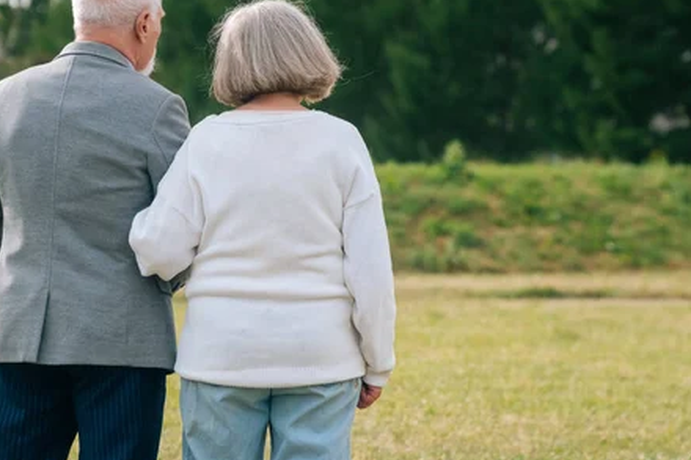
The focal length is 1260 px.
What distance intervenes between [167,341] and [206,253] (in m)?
0.30

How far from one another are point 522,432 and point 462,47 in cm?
2795

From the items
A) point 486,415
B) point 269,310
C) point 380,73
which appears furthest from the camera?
point 380,73

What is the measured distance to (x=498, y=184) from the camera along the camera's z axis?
18011mm

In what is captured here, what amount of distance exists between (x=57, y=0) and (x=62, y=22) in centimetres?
384

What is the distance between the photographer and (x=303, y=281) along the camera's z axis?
3200mm

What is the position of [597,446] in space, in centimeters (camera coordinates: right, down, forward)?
(125, 107, 626)

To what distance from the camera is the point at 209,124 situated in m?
3.27

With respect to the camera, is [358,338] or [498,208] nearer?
[358,338]

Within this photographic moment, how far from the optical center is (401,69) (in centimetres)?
3298

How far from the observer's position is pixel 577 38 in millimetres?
31851

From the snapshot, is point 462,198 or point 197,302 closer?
point 197,302

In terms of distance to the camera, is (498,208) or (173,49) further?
(173,49)

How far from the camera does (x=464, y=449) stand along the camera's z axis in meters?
6.10

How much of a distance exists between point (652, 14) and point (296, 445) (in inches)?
1117

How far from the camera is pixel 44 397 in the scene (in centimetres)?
342

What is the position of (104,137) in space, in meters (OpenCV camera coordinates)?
(-0.64, -0.25, 3.33)

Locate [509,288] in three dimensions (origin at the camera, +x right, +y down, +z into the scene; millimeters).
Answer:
(1796, 636, 13798)

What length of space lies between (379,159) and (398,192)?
15.8 metres

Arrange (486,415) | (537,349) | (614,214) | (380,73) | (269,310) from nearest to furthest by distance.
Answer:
1. (269,310)
2. (486,415)
3. (537,349)
4. (614,214)
5. (380,73)

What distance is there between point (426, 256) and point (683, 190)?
182 inches

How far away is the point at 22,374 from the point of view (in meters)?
3.41

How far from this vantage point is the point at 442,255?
51.9 ft
